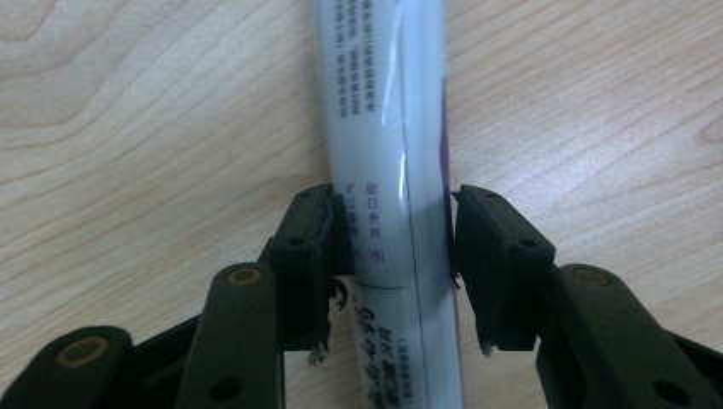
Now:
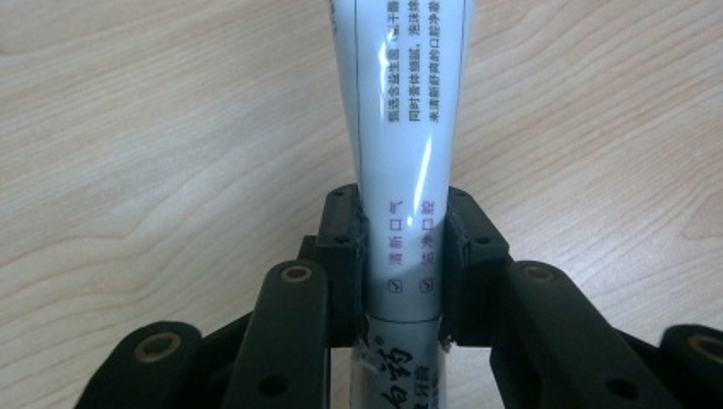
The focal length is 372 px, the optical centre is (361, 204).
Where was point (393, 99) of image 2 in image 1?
moved
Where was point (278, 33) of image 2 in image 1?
out of view
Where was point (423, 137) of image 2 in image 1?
moved
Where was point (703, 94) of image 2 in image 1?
out of view
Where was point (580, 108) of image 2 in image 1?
out of view
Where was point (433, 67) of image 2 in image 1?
moved
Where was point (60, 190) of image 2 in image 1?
out of view
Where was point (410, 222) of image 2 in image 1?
moved
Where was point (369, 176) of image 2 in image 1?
moved
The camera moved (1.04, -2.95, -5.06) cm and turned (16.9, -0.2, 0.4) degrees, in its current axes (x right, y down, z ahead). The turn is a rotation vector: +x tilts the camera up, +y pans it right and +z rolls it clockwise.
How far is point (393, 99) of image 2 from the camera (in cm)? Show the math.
Same point in image 1: it moved, so can't triangulate
Estimated depth ≈ 7.8 cm
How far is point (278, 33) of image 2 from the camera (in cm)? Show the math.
Same point in image 1: out of view, so can't triangulate
Estimated depth ≈ 18.3 cm
